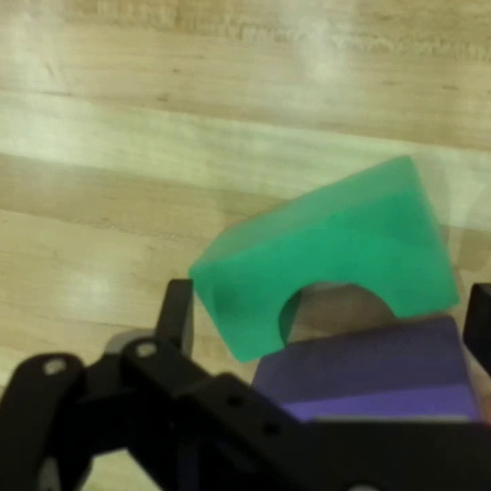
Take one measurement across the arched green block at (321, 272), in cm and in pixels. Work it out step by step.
Actual span ≈ 7.5 cm
Endpoints: (210, 316), (437, 227)
Span in the image = √((437 - 210)² + (316 - 227)²) = 244 px
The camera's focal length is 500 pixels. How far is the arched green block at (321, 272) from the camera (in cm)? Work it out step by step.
Distance = focal length × actual span / span in the image = 500 × 7.5 / 244 = 15.4 cm
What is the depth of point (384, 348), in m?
0.174
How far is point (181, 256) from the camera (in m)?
0.206
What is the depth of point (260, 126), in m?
0.175
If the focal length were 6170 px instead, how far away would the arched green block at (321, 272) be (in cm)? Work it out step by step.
Distance = focal length × actual span / span in the image = 6170 × 7.5 / 244 = 189.7 cm
